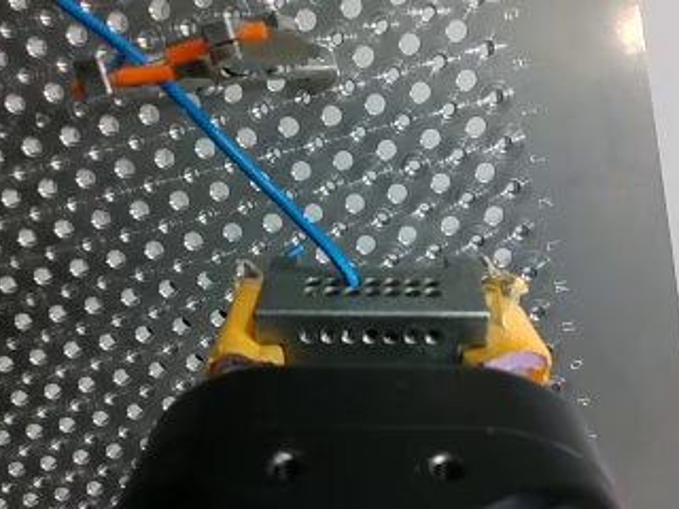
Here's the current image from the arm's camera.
For this image, is the spot at 677,478 less than 17 cm away from the camera? no
Find the distance between the spot at 92,478 and the camera. Answer in centimetres. 35.6
Quick one: depth of the spot at 20,327? Answer in centimetres. 33.5
Depth ordering question: the spot at 380,147 in front of the spot at 41,302 relative to the camera? yes
How far away does the spot at 51,452 sit from the point where this was shot? Answer in centimetres. 35.5
Could you estimate how far the spot at 138,367 is from the camera? Answer in centimetres. 33.2
